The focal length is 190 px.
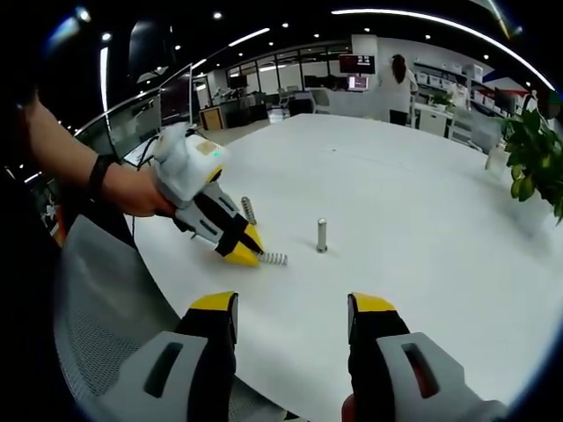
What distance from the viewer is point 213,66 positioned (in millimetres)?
4375

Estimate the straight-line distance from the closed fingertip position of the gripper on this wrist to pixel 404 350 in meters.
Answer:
0.090

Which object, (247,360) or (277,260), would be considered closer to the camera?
(247,360)

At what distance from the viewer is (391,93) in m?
1.694

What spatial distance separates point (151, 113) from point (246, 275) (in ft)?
21.225

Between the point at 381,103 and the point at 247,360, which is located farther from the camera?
the point at 381,103

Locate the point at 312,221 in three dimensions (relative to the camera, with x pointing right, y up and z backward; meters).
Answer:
(0.042, -0.012, -0.326)

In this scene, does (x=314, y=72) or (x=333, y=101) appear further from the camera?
(x=314, y=72)

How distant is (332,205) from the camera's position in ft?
1.163

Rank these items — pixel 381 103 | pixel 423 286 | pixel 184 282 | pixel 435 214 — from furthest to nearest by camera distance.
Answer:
1. pixel 381 103
2. pixel 435 214
3. pixel 184 282
4. pixel 423 286

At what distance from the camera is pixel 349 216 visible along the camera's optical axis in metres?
0.323

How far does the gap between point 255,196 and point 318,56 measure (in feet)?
19.882

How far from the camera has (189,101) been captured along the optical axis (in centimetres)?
48.8

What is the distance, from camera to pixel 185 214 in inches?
7.48

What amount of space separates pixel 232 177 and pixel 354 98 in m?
1.140

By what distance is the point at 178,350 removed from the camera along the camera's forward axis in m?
0.050

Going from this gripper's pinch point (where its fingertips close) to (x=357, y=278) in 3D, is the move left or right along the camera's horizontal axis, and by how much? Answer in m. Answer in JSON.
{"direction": "right", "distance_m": 0.089}

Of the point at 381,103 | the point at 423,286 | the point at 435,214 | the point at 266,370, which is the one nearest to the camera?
the point at 266,370

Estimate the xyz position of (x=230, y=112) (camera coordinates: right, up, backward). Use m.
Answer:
(-1.650, 2.891, -4.479)

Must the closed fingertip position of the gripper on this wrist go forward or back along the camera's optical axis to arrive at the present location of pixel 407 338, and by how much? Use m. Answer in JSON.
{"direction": "back", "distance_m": 0.077}

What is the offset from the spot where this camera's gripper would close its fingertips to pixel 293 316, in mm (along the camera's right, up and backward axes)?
(2, -61, -77)

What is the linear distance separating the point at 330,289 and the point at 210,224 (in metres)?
0.172

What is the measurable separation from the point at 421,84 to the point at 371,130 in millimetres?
4616

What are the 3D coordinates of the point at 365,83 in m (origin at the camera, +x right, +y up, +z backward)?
(1.352, 2.312, -2.484)

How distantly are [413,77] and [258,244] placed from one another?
8.596ft

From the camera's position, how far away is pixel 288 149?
0.610 metres

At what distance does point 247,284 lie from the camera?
0.244 metres
